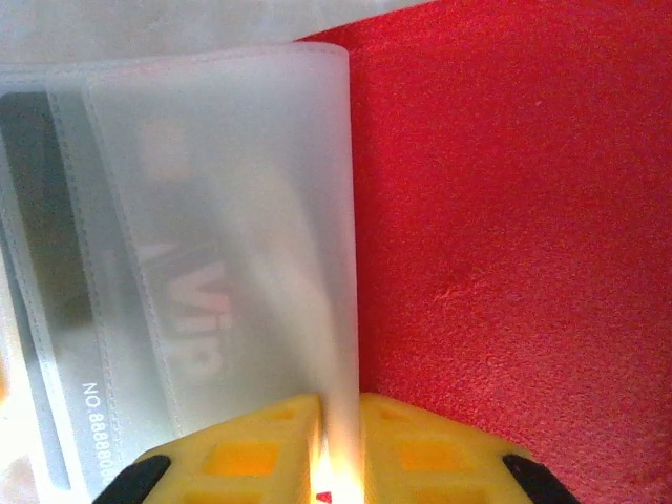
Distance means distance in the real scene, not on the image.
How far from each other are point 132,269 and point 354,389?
0.060 meters

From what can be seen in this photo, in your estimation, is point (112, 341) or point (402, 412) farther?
point (112, 341)

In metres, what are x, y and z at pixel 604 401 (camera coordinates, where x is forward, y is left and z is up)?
(0.076, -0.050, -0.027)

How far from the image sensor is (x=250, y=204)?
0.085m

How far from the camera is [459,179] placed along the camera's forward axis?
7.9 centimetres

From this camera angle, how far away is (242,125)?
82mm

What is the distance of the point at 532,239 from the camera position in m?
0.075

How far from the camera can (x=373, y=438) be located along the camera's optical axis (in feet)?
0.227

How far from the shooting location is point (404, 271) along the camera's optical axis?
8.3 cm

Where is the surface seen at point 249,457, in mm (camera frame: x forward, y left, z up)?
(69, 15, -34)

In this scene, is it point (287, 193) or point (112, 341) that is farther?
point (112, 341)

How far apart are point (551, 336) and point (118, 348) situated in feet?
0.330

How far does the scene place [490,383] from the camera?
3.17 inches

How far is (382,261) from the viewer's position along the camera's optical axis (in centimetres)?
8.5

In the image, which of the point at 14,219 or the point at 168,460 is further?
the point at 14,219

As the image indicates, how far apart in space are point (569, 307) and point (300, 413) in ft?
0.174

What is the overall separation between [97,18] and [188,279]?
0.076m

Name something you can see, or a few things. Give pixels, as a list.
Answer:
- clear pocket (263, 210)
